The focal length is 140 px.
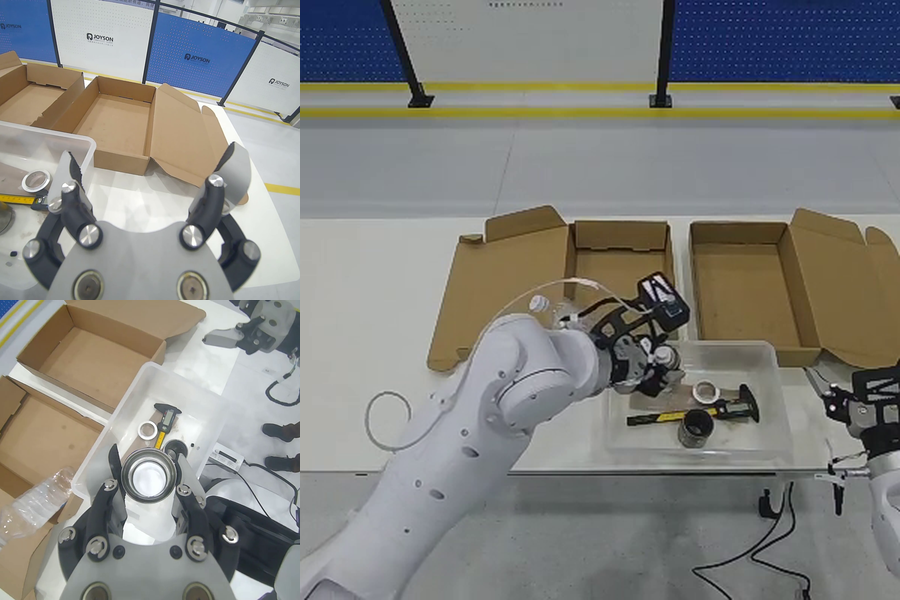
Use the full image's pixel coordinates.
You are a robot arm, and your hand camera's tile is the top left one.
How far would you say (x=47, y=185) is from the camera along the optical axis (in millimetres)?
246

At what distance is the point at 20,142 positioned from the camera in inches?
9.66

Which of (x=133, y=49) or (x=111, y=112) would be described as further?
(x=133, y=49)

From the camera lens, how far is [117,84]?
1.539ft

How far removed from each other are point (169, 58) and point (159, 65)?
7.59 inches

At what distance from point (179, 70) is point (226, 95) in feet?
3.15

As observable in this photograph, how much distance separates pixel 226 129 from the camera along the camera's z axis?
19.93 inches

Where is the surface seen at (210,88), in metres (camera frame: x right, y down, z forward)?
(1.067, -1.070, 2.349)

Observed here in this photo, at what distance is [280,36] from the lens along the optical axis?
2.14m

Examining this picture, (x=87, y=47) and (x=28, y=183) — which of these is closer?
(x=28, y=183)

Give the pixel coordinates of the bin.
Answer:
(87, 142)

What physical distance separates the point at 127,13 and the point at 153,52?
60.6cm

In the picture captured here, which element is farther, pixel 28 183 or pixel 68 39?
pixel 68 39

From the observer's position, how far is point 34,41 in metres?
1.88

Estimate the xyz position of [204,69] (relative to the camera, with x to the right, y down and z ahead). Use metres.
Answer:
(0.882, -1.284, 2.123)

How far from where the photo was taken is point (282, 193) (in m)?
1.38

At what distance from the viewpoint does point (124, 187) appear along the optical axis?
0.947 ft

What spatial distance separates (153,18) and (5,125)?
2282 millimetres
